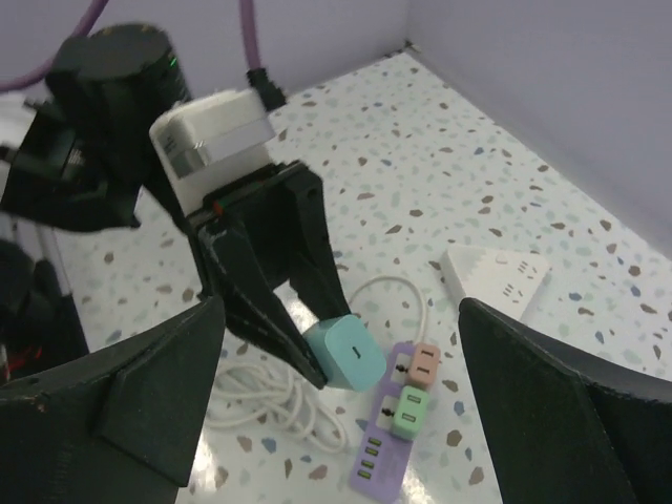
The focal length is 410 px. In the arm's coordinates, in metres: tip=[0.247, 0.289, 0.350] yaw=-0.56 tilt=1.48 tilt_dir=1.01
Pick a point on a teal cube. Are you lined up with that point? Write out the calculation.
Teal cube: pixel (412, 408)
Spot straight below the gripper: (342, 393)
Gap right in the picture ≈ 0.063 m
Gap up in the picture ≈ 0.031 m (measured parallel to the ground, though from here the point appears below the landing spot)
Picture right, in the arm's axes = (cos(yaw), sin(yaw)) = (cos(-0.56), sin(-0.56)) = (0.847, -0.531)
Picture up, in the arm's axes = (-sin(yaw), cos(yaw)) = (0.531, 0.847)
Move = gap right × picture right + gap up × picture up = 0.063 × (0.847, -0.531) + 0.031 × (0.531, 0.847) = (0.070, -0.007) m
New position = tip + move = (0.247, 0.289) + (0.070, -0.007) = (0.317, 0.282) m
Length of the move = √(0.070² + (-0.007)²) = 0.070 m
Lined up (within 0.02 m)? 0.070 ≥ 0.02, so no
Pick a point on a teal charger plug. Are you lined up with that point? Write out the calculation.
Teal charger plug: pixel (351, 357)
Spot straight below the gripper: (342, 393)
Gap right in the picture ≈ 0.004 m
Gap up in the picture ≈ 0.016 m
Picture right, in the arm's axes = (cos(yaw), sin(yaw)) = (cos(-0.56), sin(-0.56)) = (0.847, -0.531)
Picture up, in the arm's axes = (-sin(yaw), cos(yaw)) = (0.531, 0.847)
Move = gap right × picture right + gap up × picture up = 0.004 × (0.847, -0.531) + 0.016 × (0.531, 0.847) = (0.012, 0.011) m
New position = tip + move = (0.247, 0.289) + (0.012, 0.011) = (0.259, 0.300) m
Length of the move = √(0.012² + 0.011²) = 0.016 m
Lined up (within 0.02 m)? 0.016 < 0.02, so yes
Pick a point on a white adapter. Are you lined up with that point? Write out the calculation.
White adapter: pixel (505, 278)
Spot straight below the gripper: (342, 393)
Gap right in the picture ≈ 0.196 m
Gap up in the picture ≈ 0.195 m
Picture right, in the arm's axes = (cos(yaw), sin(yaw)) = (cos(-0.56), sin(-0.56)) = (0.847, -0.531)
Picture up, in the arm's axes = (-sin(yaw), cos(yaw)) = (0.531, 0.847)
Move = gap right × picture right + gap up × picture up = 0.196 × (0.847, -0.531) + 0.195 × (0.531, 0.847) = (0.270, 0.061) m
New position = tip + move = (0.247, 0.289) + (0.270, 0.061) = (0.517, 0.350) m
Length of the move = √(0.270² + 0.061²) = 0.277 m
Lined up (within 0.02 m)? 0.277 ≥ 0.02, so no
